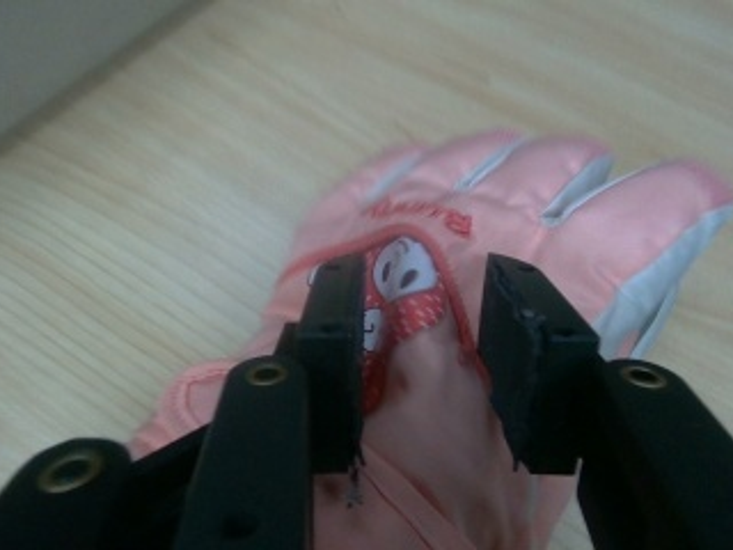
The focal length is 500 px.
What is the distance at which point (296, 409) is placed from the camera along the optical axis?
0.06m

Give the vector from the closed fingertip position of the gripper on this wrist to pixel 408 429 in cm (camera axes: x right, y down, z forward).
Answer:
(-0.1, 2.9, 0.2)

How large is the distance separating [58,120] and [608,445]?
262 mm

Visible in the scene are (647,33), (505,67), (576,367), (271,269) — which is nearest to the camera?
(576,367)

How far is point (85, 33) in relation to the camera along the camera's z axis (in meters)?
0.23

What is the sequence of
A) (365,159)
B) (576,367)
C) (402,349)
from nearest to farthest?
(576,367) → (402,349) → (365,159)

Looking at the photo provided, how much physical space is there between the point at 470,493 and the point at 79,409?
139 mm

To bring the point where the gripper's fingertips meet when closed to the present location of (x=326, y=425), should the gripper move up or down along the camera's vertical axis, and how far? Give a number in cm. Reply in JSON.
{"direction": "down", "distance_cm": 1.7}

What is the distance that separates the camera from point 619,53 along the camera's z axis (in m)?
0.28

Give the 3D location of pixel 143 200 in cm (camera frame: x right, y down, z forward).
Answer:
(-9.6, -3.2, 21.6)

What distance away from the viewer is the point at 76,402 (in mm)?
175

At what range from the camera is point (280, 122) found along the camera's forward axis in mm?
241

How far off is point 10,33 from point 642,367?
0.809 ft

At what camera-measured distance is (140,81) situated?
0.816ft

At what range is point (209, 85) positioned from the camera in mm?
250

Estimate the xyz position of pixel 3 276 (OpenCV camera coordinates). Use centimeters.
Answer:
(-14.2, 0.0, 19.5)

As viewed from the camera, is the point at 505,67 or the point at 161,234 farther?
the point at 505,67

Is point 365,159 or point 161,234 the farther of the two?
point 365,159

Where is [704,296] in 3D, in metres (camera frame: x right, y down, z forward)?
(0.145, 0.009, 0.210)

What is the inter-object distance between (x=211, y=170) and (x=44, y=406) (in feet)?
0.38

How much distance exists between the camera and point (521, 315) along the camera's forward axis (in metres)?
0.08

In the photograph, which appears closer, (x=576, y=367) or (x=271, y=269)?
(x=576, y=367)

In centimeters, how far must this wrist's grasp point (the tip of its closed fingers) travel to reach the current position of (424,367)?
1.7

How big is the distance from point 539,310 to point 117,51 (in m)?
0.25

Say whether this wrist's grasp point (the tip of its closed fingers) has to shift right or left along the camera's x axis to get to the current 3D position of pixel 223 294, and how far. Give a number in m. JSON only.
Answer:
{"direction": "left", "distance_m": 0.067}

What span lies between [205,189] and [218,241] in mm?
29

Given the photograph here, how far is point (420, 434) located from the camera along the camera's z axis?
0.374 feet
